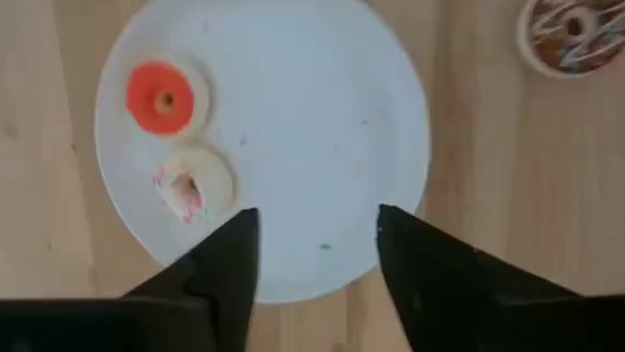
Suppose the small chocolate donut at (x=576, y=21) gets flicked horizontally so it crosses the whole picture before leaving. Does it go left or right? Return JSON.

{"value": "left"}

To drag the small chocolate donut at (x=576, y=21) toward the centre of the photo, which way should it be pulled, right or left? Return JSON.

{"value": "left"}

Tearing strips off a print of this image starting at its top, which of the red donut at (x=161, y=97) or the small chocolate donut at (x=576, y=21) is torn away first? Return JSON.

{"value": "the small chocolate donut"}

